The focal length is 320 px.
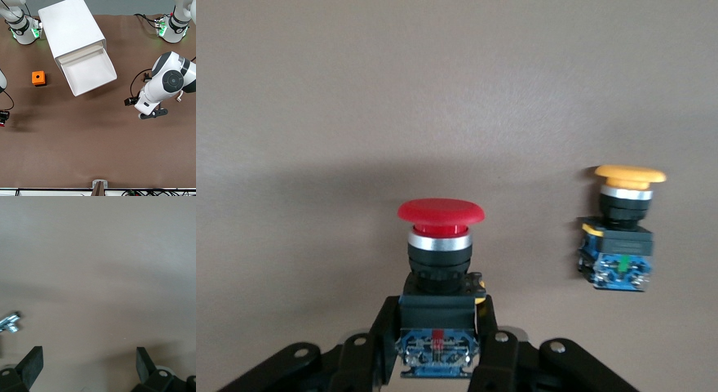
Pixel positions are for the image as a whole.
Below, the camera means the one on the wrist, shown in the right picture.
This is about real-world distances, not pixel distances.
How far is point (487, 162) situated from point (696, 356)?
21.5cm

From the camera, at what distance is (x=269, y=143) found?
203 mm

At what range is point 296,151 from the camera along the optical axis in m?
0.204

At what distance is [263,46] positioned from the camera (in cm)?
19.4

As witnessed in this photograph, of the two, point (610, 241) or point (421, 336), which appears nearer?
point (421, 336)

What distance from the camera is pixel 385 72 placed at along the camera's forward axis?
198 millimetres

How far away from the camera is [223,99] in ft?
0.649

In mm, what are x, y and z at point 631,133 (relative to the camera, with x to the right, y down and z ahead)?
(115, -42, 208)

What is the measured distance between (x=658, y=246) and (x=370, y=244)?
20.0 cm

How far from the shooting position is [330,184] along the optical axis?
208 millimetres

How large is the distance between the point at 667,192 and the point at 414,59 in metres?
0.191

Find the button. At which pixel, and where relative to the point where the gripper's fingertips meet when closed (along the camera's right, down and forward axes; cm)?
(439, 270), offset (0.2, -2.8, -2.8)

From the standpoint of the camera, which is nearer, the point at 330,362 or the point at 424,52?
the point at 330,362

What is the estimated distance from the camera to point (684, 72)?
0.203 meters

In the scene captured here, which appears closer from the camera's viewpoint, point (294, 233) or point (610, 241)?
point (610, 241)

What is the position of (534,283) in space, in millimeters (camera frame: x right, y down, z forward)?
(53, 60, 222)

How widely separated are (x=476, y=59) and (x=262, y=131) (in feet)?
0.473

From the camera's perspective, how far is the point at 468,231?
140 millimetres
